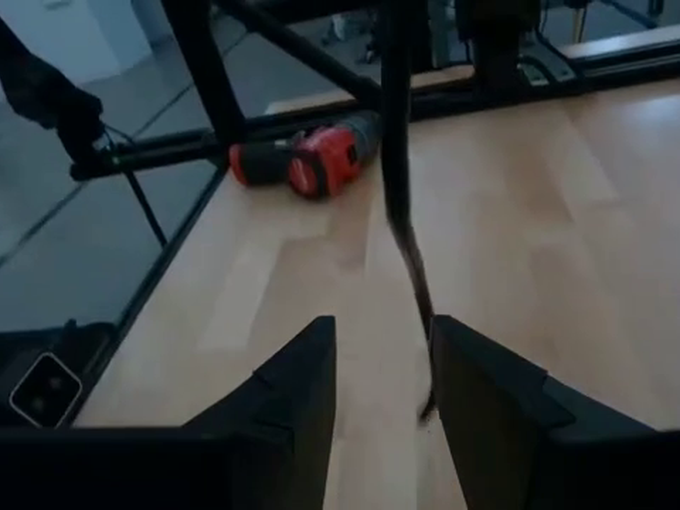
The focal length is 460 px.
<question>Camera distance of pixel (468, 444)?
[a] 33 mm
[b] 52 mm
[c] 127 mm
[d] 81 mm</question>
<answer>d</answer>
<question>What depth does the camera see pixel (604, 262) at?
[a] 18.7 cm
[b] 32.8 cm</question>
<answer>b</answer>
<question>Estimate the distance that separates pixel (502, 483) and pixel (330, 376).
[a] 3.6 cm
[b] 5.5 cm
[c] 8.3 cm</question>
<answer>a</answer>
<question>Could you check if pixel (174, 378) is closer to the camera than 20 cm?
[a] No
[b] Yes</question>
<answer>a</answer>
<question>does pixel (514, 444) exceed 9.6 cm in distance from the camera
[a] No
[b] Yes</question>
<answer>a</answer>
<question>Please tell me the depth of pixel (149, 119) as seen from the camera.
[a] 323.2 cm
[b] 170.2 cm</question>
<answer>a</answer>
